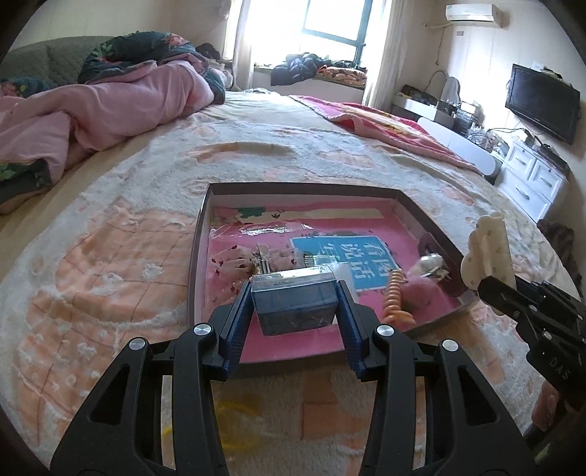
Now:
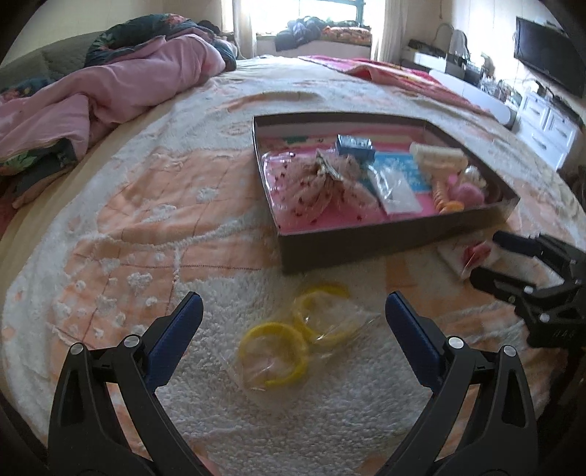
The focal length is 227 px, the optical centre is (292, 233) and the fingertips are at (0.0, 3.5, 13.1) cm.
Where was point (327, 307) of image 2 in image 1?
[234, 423]
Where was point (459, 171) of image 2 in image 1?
[420, 258]
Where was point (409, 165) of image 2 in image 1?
[367, 251]
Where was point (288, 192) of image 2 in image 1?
[220, 294]
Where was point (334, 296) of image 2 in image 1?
[242, 414]
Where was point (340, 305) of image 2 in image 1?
[247, 421]
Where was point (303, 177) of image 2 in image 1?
[235, 281]
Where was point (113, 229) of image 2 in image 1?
[68, 287]
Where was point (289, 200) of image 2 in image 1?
[220, 305]
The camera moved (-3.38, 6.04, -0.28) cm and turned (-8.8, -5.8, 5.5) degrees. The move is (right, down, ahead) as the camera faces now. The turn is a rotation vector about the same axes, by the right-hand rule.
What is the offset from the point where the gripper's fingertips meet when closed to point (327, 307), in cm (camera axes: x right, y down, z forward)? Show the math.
Match in image 1: (234, 423)
Lens distortion: too large to triangulate
Depth by eye: about 12.3 cm
Right of the camera: about 2.0 cm
Down from the camera: about 4.2 cm
Offset = (right, down, depth) - fingertips = (2.0, 4.2, 12.3) - (0.0, 3.5, 13.1) = (2.0, 0.7, -0.8) cm
Between the fingers? maybe
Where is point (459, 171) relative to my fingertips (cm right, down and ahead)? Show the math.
Match in image 1: (420, 258)
Lens distortion: too large to triangulate
Depth by eye: about 21.0 cm
Right of the camera: about 20.1 cm
Down from the camera: about -7.4 cm
Offset = (right, down, depth) - fingertips = (20.1, -7.4, 21.0) - (0.0, 3.5, 13.1) = (20.1, -10.9, 7.9) cm
Between the fingers? no
